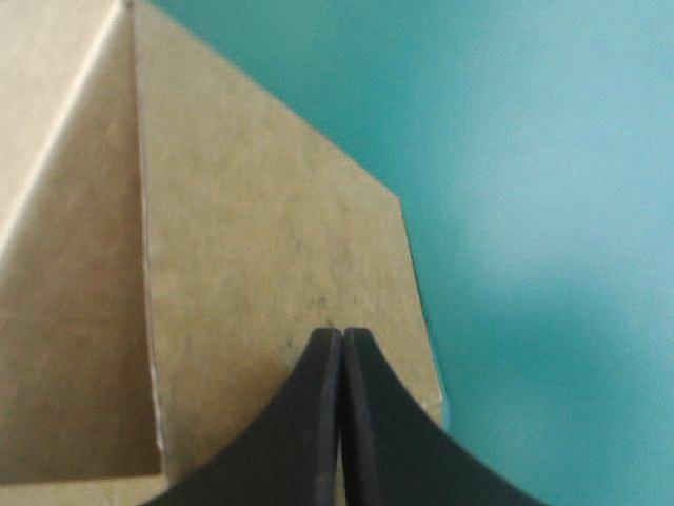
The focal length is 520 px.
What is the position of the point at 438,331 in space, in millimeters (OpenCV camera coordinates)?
(49, 49, 247)

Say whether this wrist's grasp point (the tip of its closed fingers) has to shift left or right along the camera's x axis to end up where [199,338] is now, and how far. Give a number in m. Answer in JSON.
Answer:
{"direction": "left", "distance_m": 0.027}

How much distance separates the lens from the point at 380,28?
27.5 cm

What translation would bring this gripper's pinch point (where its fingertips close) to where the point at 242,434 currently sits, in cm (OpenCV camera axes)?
(-1.5, -0.2, -4.6)

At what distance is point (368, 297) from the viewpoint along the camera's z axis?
18.4 centimetres

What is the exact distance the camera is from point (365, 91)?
274mm

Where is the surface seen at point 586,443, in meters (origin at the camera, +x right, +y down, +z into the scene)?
(0.104, 0.090, 0.219)

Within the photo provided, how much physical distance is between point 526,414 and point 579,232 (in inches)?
3.28

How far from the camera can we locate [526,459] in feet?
0.747

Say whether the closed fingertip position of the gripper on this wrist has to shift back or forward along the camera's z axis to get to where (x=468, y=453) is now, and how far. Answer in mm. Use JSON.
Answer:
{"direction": "back", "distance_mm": 50}

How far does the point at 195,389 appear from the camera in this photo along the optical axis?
9.5 centimetres

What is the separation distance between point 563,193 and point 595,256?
0.031m

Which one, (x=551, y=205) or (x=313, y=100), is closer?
(x=551, y=205)

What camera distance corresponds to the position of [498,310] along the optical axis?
0.239 m

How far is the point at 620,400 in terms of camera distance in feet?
0.710

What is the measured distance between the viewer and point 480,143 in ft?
0.820

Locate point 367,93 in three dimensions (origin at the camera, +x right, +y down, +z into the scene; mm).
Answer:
(16, -71, 274)

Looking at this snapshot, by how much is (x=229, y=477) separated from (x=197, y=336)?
1.51 inches

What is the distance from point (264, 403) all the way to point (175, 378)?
0.085ft

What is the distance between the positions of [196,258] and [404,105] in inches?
7.32

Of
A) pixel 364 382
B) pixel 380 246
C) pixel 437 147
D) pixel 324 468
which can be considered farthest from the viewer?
pixel 437 147

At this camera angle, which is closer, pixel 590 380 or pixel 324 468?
pixel 324 468

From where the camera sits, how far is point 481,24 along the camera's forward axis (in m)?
0.256

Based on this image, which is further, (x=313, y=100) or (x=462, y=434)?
(x=313, y=100)

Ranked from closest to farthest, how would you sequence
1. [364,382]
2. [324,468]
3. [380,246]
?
1. [324,468]
2. [364,382]
3. [380,246]

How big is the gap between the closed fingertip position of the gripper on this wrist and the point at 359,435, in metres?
0.045
